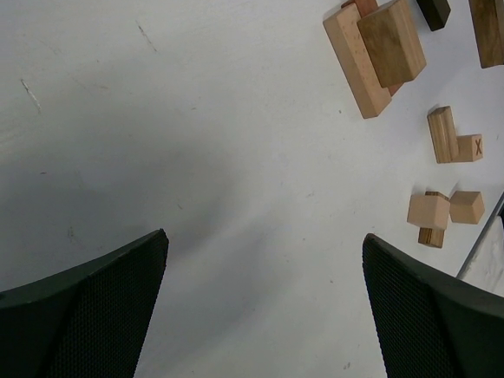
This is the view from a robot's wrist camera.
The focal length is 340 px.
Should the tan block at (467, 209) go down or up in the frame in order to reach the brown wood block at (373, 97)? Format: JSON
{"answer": "up"}
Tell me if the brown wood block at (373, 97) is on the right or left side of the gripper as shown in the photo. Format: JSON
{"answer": "right"}
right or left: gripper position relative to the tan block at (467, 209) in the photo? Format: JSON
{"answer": "left"}
